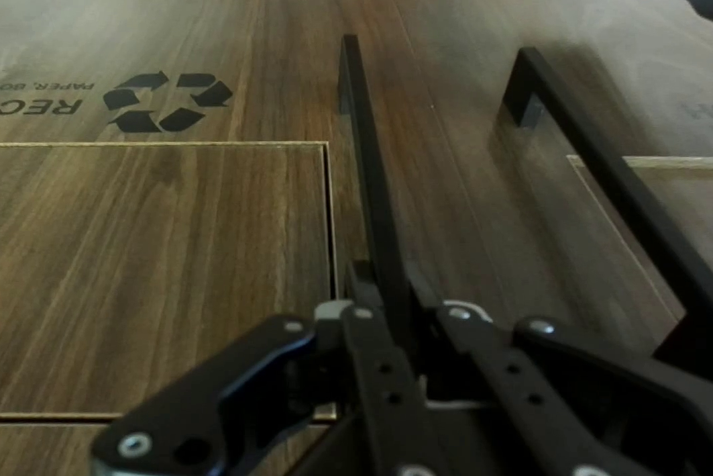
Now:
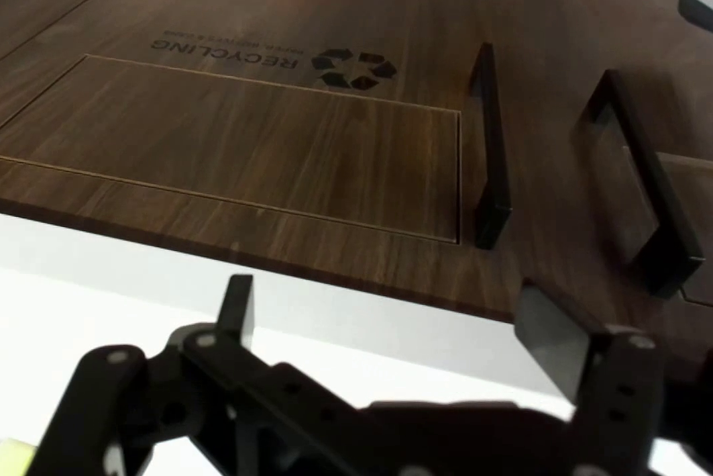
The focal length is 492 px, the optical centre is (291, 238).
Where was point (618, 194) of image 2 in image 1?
[584, 239]
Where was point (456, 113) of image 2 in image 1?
[321, 146]
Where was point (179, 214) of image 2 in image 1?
out of view
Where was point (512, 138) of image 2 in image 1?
[408, 172]
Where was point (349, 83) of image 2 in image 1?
[158, 124]
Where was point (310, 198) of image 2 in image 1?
[53, 370]
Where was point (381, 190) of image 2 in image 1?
[196, 320]
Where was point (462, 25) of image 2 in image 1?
[322, 17]
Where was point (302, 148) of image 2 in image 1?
[60, 256]
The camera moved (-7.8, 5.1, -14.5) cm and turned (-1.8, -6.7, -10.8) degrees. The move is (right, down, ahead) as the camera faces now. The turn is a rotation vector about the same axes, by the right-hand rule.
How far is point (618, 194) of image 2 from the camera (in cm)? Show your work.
Same point in image 1: (584, 239)
Lens distortion: small
Without the rotation = (584, 239) rotated by (1.8, 6.7, 10.8) degrees = (663, 288)
Parallax in y = 288 - 194 = 94 px
Pixels from centre = 288 - 238 = 50 px
Depth = (focal length * move down - pixels from centre * move ahead) / parallax = (492 * 5.1 - 50 * (-14.5)) / 94 = (2509.2 - (-725)) / 94 = 3234.2 / 94 = 34.4 cm
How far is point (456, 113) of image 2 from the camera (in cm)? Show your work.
Same point in image 1: (321, 146)
Lens distortion: small
Without the rotation = (321, 146) rotated by (1.8, 6.7, 10.8) degrees = (398, 141)
Parallax in x = 398 - 456 = -58 px
Pixels from centre = 398 - 291 = 107 px
Depth = (focal length * move right - pixels from centre * move ahead) / parallax = (492 * (-7.8) - 107 * (-14.5)) / (-58) = (-3837.6 - (-1551.5)) / (-58) = -2286.1 / (-58) = 39.4 cm
